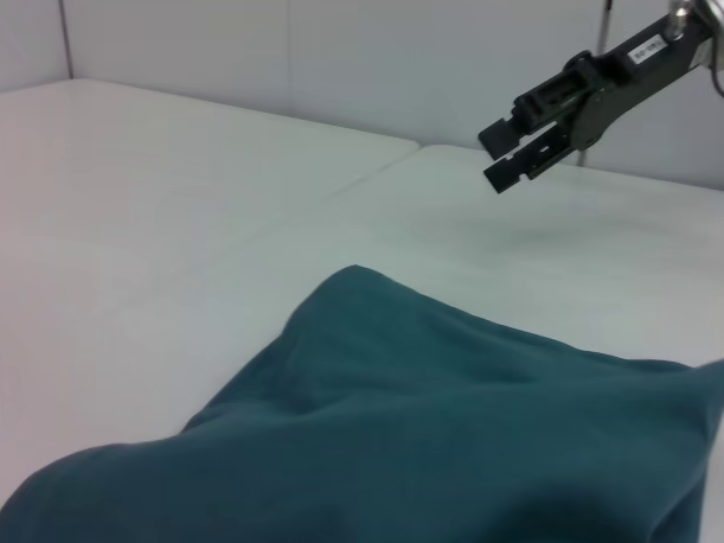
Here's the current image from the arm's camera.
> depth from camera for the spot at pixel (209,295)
19.4 inches.
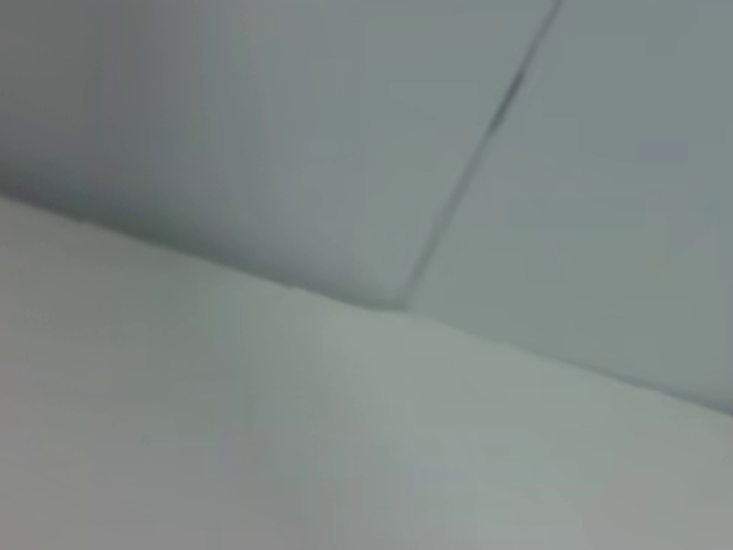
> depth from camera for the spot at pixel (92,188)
33.2 inches.
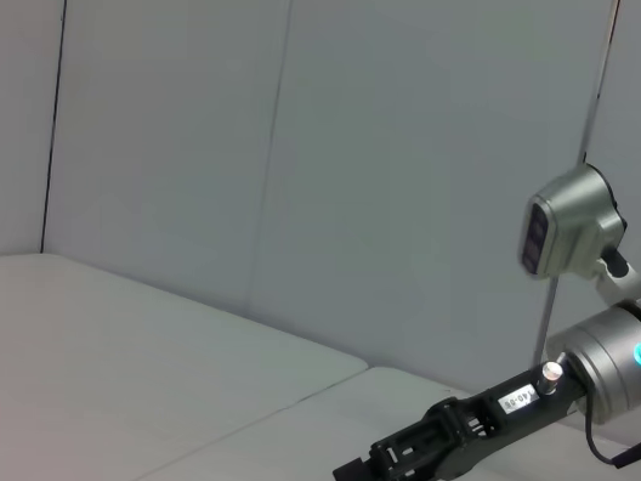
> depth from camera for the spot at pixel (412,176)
33.7 inches.
